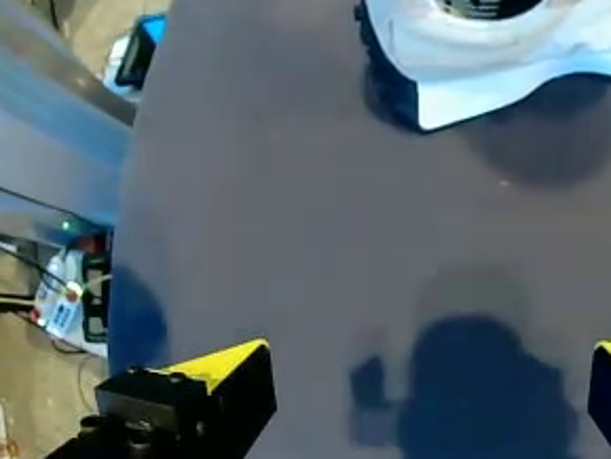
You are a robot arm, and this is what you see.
Input: Give me the range from the camera to the single white shoe seen at (593, 20). Report lengths in cm. A rough figure will do. Don't use digits.
Output: Seventeen centimetres.
Input: Identify whichever of the point at (578, 24) and the point at (493, 166) lies farther from the camera.
Output: The point at (493, 166).
Input: how far away is the point at (72, 168) from the camera in this shot
Report lengths in cm. A rough figure will do. Don't use digits.
Output: Sixty-four centimetres.
Input: I'm trying to figure out how much farther back the point at (121, 100) is than the point at (206, 72). Any idea, in cm? A rough figure will do. Don't use digits.
Output: Forty centimetres.
Input: Give me the range from the camera to the point at (451, 354). Report lengths in cm. A rough figure will do. Don't use digits.
Output: Twenty-five centimetres.
Input: Guess how far the point at (273, 39) is from the lens. Report lengths in cm. A rough figure will do. Don't use digits.
Output: Thirty-four centimetres.
Input: In the actual world, the single white shoe seen at (593, 20) is how far from the point at (451, 354), in cm? A rough figure will do. Don't use digits.
Output: Twenty-one centimetres.
